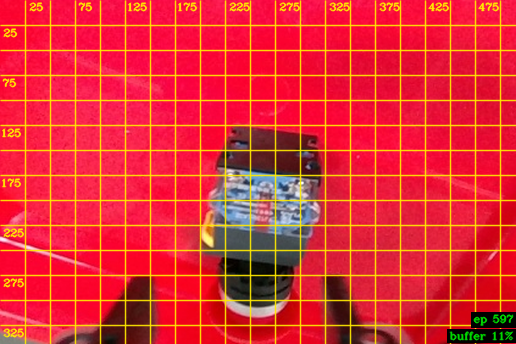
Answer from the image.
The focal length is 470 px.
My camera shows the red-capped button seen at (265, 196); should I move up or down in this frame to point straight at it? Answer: up
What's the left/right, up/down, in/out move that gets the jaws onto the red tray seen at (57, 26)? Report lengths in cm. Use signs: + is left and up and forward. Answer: [6.2, 10.1, 0.7]
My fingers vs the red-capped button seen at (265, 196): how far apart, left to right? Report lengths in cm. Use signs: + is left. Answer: -0.9
